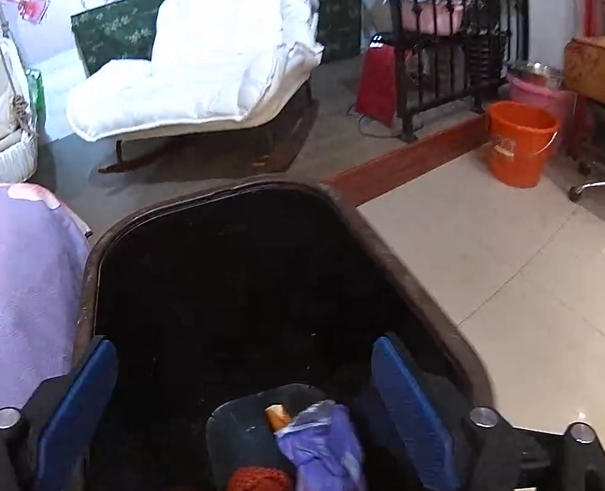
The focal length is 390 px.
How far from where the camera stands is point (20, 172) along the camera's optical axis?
42.80 inches

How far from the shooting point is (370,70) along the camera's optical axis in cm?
147.1

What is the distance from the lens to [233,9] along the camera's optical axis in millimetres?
1482

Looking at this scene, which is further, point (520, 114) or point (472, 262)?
point (520, 114)

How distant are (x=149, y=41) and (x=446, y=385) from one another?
2.230m

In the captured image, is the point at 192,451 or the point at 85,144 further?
the point at 85,144

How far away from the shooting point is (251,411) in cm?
47.0

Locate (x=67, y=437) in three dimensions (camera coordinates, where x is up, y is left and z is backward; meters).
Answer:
(-0.045, 0.053, -0.069)

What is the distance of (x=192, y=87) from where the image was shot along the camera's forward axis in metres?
1.056

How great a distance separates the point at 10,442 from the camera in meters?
0.054

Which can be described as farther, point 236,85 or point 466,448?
point 236,85

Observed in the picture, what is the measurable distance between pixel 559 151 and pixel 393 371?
191.1 centimetres

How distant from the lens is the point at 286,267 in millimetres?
372

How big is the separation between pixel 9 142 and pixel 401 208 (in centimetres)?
140.1

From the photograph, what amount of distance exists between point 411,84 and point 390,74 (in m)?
0.094

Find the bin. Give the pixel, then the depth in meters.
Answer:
(300, 284), 0.384 meters

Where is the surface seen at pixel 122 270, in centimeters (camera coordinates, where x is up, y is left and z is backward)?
(-2.1, 14.8, -29.4)

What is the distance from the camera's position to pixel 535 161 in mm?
1230
